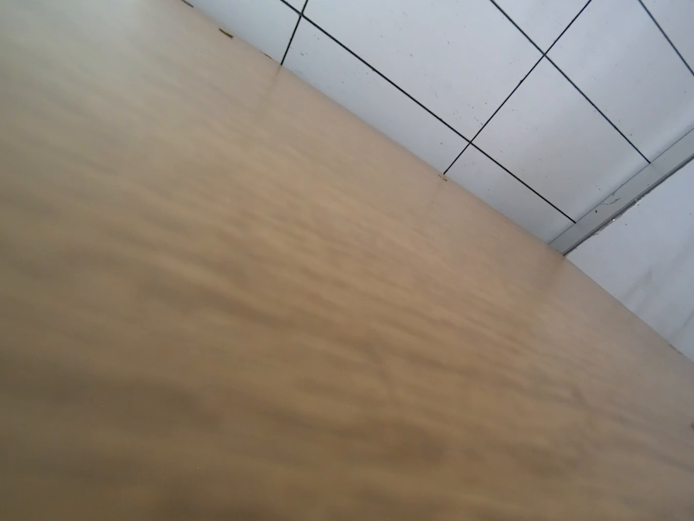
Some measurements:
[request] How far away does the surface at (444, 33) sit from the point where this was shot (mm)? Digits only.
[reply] 249
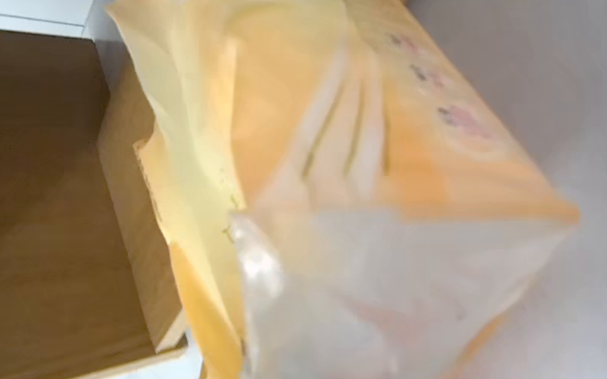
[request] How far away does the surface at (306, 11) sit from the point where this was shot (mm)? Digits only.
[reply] 98
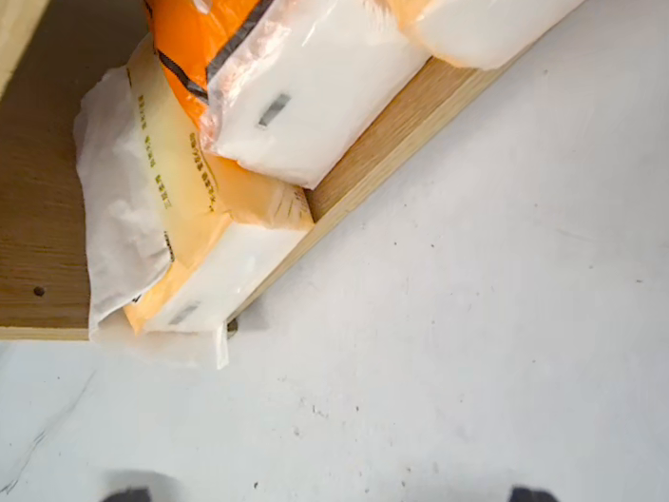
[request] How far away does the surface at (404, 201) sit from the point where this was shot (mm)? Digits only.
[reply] 271
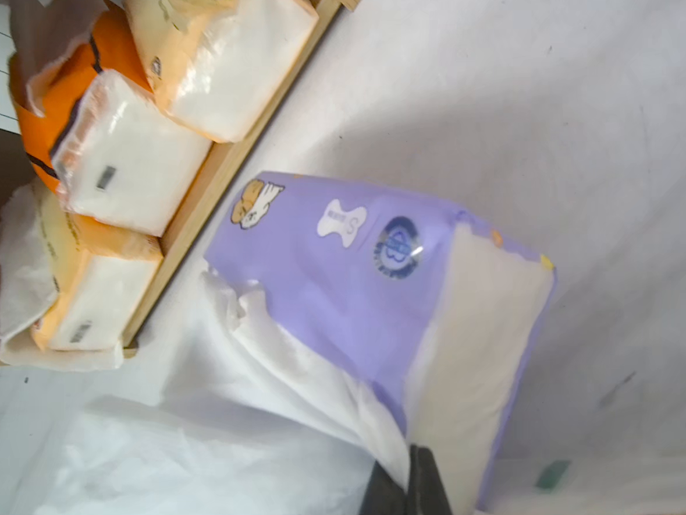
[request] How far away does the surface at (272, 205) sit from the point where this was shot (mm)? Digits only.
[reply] 159
